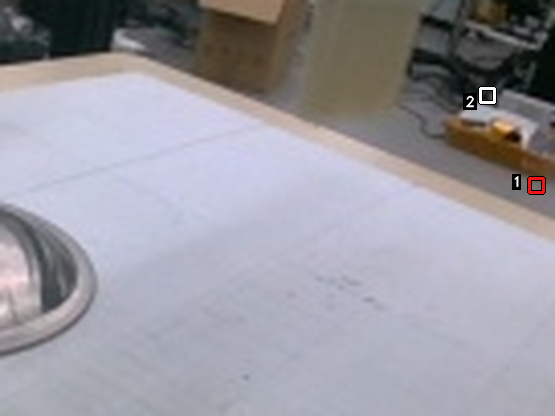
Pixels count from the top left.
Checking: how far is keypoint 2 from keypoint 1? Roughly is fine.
877mm.
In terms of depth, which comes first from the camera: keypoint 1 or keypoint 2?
Keypoint 1.
